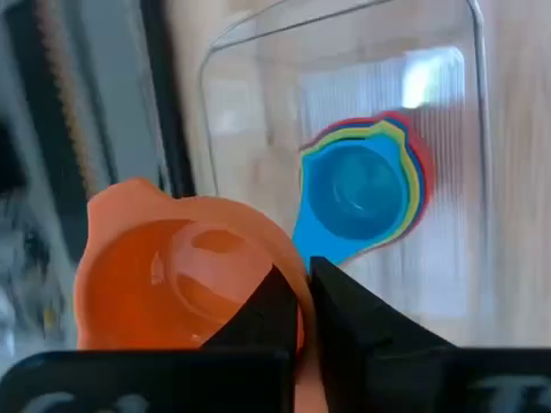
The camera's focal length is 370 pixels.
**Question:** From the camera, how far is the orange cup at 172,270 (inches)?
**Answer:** About 5 inches

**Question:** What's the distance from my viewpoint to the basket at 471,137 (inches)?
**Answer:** About 10 inches

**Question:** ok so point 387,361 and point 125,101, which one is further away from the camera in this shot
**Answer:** Point 125,101

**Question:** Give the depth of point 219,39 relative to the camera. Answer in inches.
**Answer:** About 13 inches

